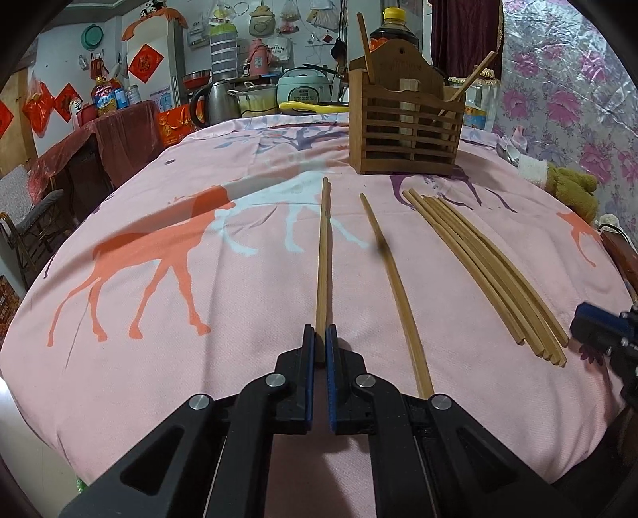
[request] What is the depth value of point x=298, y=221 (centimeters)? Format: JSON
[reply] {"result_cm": 20.7}
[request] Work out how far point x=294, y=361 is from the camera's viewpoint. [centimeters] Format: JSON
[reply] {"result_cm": 9.3}
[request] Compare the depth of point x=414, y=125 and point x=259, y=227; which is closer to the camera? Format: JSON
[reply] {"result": "point x=259, y=227"}
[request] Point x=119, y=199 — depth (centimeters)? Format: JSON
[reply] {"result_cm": 27.3}
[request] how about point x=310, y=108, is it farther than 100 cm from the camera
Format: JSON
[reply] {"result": false}
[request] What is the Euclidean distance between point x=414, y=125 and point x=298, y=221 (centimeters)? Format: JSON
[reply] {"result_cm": 19.2}
